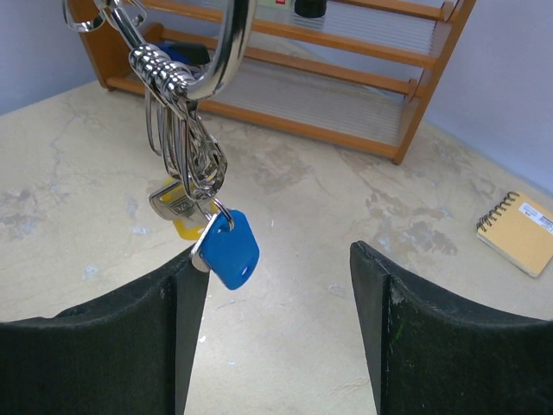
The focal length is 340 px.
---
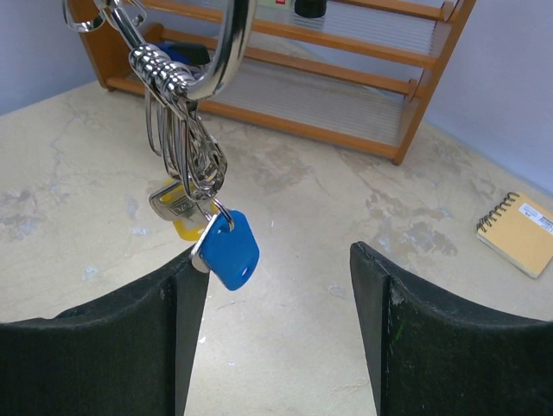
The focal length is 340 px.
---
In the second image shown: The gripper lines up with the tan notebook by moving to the right.
